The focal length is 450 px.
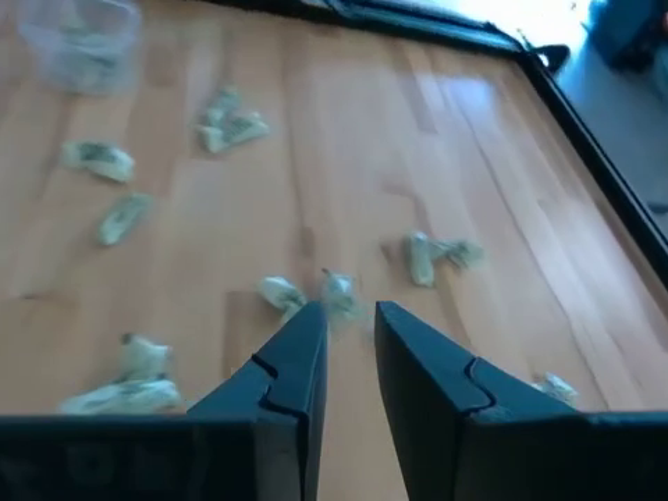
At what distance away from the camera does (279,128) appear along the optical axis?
427 mm

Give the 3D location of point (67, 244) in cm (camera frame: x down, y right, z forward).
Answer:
(-0.4, -17.8, 29.5)

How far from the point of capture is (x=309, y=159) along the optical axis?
412 millimetres

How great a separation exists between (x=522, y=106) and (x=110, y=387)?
1.845ft

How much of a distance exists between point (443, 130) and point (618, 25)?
3528 millimetres

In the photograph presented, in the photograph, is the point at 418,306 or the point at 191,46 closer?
the point at 418,306

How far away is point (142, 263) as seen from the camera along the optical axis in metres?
0.301

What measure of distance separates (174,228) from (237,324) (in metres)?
0.090

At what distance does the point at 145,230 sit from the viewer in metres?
0.318

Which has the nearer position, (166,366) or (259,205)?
(166,366)

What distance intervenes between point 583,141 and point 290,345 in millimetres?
569

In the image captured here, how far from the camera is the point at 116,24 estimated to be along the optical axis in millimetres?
377

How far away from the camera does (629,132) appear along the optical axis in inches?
101.23

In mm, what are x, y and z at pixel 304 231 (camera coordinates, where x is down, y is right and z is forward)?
(-15, -24, 357)

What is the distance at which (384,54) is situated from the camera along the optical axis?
574 millimetres

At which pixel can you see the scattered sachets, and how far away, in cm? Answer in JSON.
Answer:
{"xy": [280, 292], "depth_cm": 29.9}

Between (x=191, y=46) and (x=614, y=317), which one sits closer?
(x=614, y=317)

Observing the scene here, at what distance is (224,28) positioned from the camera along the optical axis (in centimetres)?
51.2
